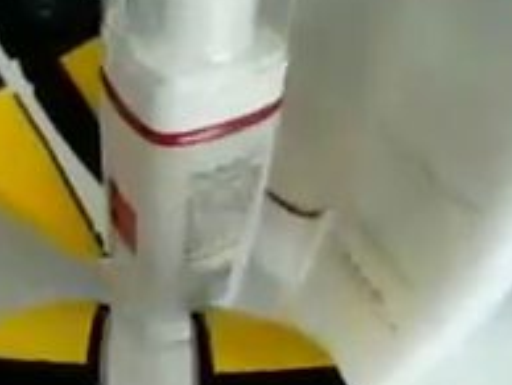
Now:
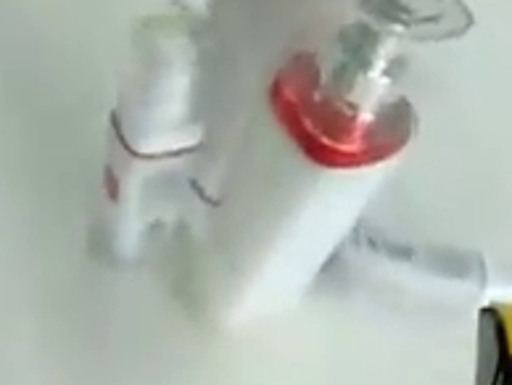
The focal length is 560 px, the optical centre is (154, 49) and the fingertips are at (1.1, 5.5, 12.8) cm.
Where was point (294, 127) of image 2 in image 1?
out of view
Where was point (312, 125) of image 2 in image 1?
out of view
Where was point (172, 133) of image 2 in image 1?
[225, 74]
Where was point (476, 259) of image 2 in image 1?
out of view
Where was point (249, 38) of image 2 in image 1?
out of view
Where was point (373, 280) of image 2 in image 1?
out of view
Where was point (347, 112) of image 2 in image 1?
out of view
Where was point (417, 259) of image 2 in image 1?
out of view
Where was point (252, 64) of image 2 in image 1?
out of view
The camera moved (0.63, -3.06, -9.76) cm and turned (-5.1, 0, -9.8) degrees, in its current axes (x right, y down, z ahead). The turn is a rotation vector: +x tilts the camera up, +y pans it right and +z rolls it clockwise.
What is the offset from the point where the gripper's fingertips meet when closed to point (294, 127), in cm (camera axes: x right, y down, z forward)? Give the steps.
Match in image 1: out of view, so can't triangulate
Estimated depth ≈ 15.3 cm
Right of the camera = (x - centre x) × depth / focal length = (294 - 154) × 15.3 / 560 = 3.8 cm
Down from the camera = (y - centre y) × depth / focal length = (127 - 49) × 15.3 / 560 = 2.1 cm
Offset = (right, down, depth) - fingertips = (3.8, 2.1, 15.3) - (1.1, 5.5, 12.8) = (2.7, -3.4, 2.5) cm
Would the fingertips close on that exact spot? no
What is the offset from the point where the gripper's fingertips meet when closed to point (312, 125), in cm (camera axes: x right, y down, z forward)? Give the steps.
Match in image 1: out of view, so can't triangulate
Estimated depth ≈ 14.7 cm
Right of the camera ≈ 4.3 cm
Down from the camera ≈ 2.1 cm
Offset = (right, down, depth) - fingertips = (4.3, 2.1, 14.7) - (1.1, 5.5, 12.8) = (3.2, -3.4, 1.9) cm
Would the fingertips close on that exact spot? no
